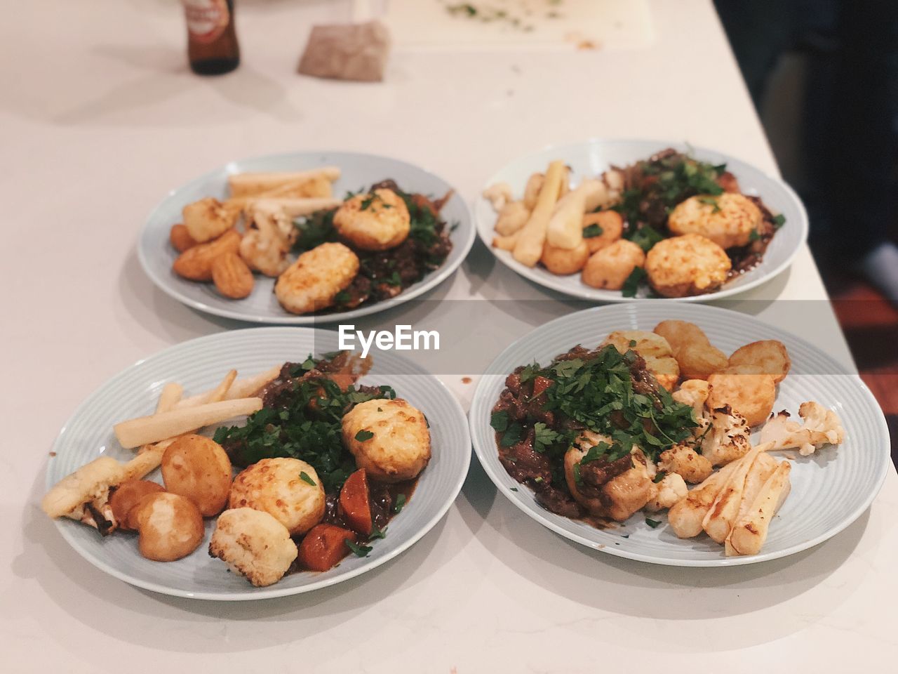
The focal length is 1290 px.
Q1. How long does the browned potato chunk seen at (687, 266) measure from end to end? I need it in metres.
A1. 0.065 meters.

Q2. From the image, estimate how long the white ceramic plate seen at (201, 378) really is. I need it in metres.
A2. 0.283 meters.

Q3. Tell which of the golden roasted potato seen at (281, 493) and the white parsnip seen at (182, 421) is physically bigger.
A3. The white parsnip.

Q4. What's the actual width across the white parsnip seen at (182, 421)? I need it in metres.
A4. 0.016 meters.

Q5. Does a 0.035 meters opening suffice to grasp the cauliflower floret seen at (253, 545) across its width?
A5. No.

